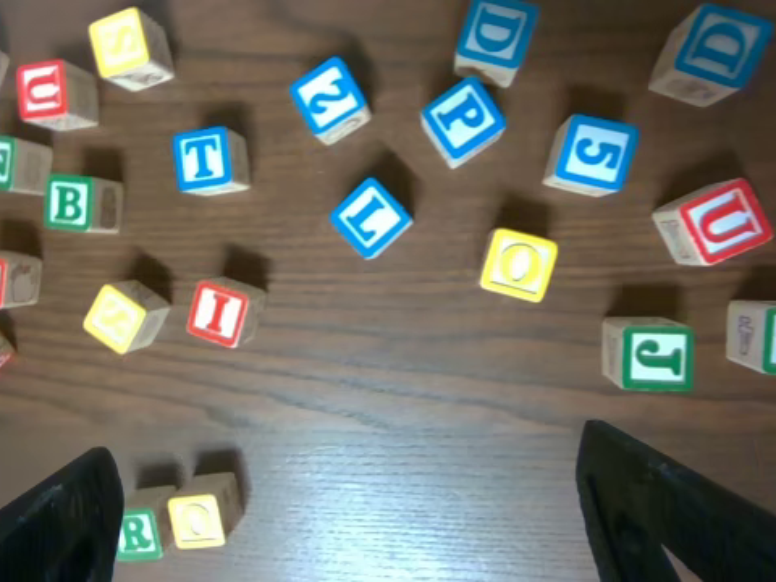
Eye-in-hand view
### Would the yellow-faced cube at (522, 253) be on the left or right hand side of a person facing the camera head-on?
left

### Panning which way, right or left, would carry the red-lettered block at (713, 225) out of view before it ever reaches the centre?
left

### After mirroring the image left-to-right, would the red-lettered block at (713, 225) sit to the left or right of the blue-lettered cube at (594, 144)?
left

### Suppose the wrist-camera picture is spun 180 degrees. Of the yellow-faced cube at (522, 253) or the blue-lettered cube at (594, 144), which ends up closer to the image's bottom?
the blue-lettered cube

